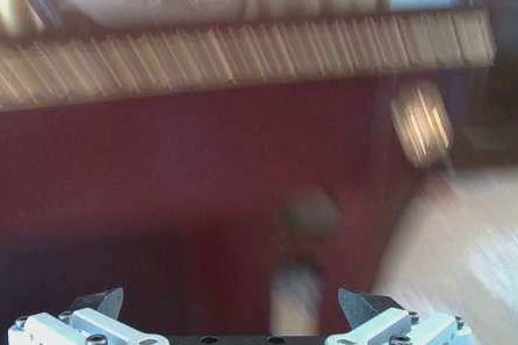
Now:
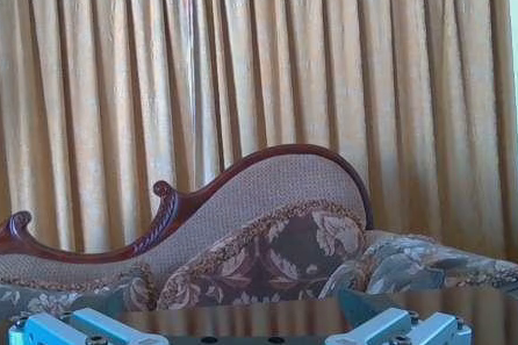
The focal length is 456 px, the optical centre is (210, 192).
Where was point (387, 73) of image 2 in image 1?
out of view
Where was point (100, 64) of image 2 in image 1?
out of view
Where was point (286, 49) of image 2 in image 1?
out of view
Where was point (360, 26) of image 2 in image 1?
out of view
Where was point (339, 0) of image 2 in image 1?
out of view
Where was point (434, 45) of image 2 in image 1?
out of view
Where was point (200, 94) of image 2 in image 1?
out of view
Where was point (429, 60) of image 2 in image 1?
out of view
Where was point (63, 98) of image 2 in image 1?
out of view
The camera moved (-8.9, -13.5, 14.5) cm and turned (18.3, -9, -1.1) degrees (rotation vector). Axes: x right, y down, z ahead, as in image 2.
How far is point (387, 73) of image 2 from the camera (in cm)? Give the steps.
Match in image 1: out of view, so can't triangulate
Estimated depth: about 233.9 cm
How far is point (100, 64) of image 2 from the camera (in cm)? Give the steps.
Match in image 1: out of view, so can't triangulate
Estimated depth: about 227.5 cm
